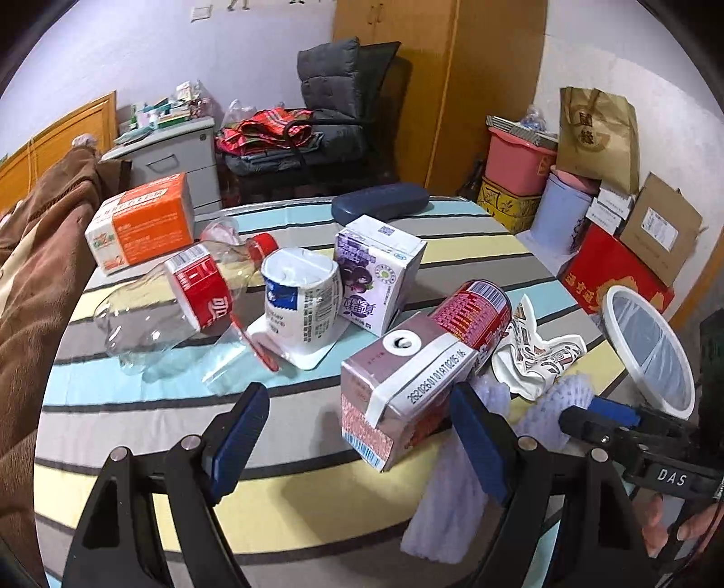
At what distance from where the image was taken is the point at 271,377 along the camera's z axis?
6.78 inches

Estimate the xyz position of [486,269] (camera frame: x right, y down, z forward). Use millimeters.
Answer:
(141, -47, 281)

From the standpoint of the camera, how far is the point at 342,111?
68.6cm

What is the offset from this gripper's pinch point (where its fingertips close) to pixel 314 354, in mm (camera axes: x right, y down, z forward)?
(-29, -6, 56)

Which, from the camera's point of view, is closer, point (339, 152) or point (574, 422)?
point (574, 422)

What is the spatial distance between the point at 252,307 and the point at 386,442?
0.15m

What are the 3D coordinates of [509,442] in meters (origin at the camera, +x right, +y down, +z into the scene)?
(0.046, 0.040, 0.069)

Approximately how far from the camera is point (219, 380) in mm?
165

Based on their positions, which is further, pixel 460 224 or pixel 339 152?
pixel 339 152

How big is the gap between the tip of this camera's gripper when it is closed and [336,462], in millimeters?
51

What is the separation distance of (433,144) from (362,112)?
0.23m

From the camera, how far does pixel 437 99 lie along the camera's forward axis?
2.013 feet

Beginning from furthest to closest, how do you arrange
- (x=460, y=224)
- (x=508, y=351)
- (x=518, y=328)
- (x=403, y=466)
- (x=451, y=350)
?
(x=460, y=224) → (x=518, y=328) → (x=508, y=351) → (x=403, y=466) → (x=451, y=350)

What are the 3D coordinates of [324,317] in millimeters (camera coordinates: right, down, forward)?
(-21, 3, 172)

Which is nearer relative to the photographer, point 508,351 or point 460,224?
point 508,351

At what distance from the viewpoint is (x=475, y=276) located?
27.0 cm

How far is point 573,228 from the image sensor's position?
0.69m

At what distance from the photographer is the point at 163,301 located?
15.2cm

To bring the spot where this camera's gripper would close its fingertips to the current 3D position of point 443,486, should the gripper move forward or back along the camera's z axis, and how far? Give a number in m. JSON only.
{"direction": "back", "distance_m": 0.023}

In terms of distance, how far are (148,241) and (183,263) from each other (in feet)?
0.45

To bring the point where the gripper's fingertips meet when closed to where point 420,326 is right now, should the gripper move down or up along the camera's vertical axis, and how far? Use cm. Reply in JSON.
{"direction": "up", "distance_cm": 2.8}

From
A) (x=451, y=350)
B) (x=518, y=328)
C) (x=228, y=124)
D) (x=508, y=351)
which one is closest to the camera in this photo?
(x=451, y=350)

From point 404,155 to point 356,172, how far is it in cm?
18.4

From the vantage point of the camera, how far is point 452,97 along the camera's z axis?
602 millimetres

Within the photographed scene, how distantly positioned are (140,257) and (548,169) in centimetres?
110.5

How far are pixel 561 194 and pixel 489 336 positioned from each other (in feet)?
2.85

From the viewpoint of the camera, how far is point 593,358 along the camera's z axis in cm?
20.2
